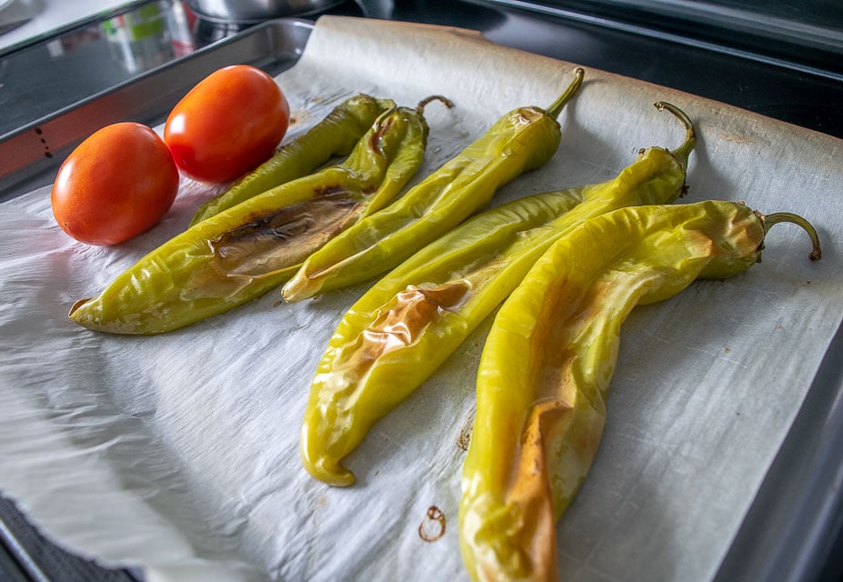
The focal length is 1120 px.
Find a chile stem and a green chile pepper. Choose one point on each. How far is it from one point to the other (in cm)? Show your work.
Chile stem: at (688, 131), depth ≈ 46.5 cm
Green chile pepper: at (454, 302), depth ≈ 41.5 cm
Difference in the image plane ≈ 12.1 cm
Depth difference = 46.5 − 41.5 = 5.0 cm
Distance = √(difference in the image plane² + depth difference²) = √(12.1² + 5.0²) = 13.1 cm
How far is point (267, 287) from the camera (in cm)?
44.5
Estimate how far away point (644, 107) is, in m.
0.487
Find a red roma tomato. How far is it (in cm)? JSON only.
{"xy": [115, 185], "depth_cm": 45.4}
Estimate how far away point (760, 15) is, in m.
0.508
